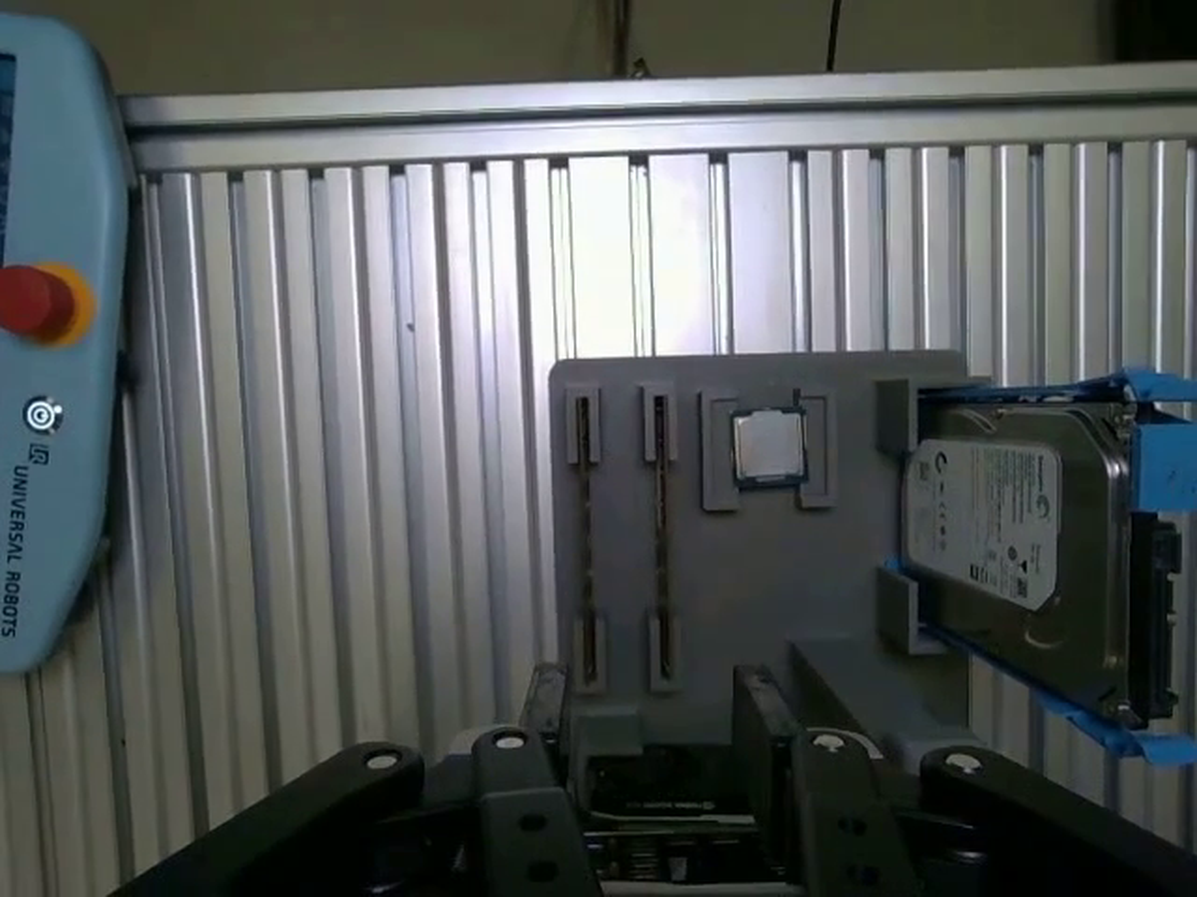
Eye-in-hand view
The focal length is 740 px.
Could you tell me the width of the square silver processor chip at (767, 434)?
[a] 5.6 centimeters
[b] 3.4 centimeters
b
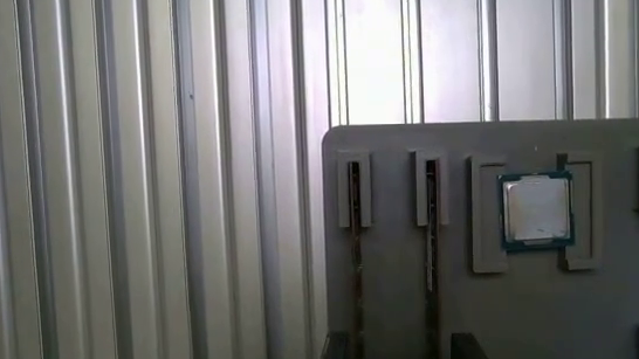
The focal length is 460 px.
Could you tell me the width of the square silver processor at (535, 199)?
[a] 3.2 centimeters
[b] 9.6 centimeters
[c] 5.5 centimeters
a
